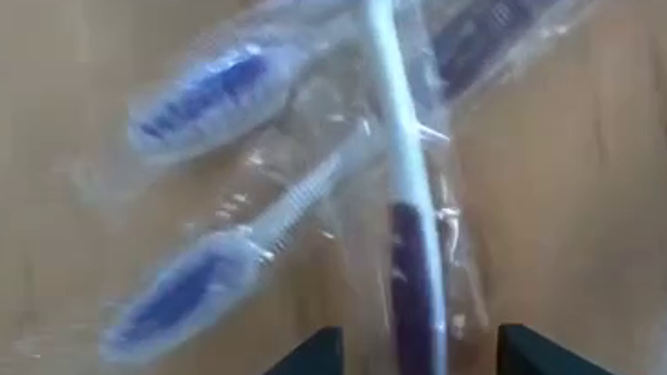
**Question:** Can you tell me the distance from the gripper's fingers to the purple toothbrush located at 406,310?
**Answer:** Close to 0.008 metres.

